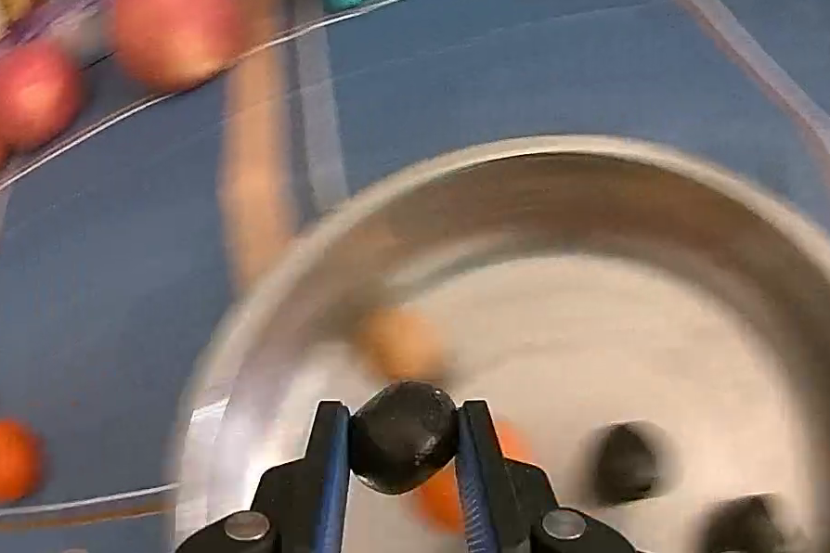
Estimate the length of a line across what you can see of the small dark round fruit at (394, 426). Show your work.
Physical size ≈ 2.0 cm
Endpoints: (371, 398), (432, 473)
Apparent size = √((432 - 371)² + (473 - 398)²) = 97 px
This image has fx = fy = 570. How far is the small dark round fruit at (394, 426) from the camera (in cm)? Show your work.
Depth = focal length × physical size / apparent size = 570 × 2.0 / 97 = 11.8 cm
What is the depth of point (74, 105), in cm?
32.5
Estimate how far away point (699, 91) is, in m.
0.205
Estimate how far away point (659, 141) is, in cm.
19.9
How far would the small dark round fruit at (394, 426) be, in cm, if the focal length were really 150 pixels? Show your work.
Depth = focal length × physical size / apparent size = 150 × 2.0 / 97 = 3.1 cm
